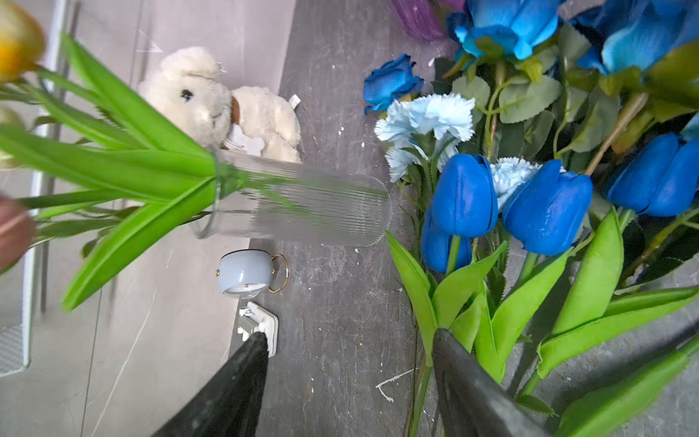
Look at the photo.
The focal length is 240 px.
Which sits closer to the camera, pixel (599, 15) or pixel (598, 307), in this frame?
pixel (599, 15)
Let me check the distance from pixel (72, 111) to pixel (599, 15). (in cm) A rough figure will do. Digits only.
31
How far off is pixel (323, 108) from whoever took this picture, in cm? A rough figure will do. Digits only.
41
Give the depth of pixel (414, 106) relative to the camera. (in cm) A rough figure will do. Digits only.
17
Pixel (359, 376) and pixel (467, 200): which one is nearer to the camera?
pixel (467, 200)
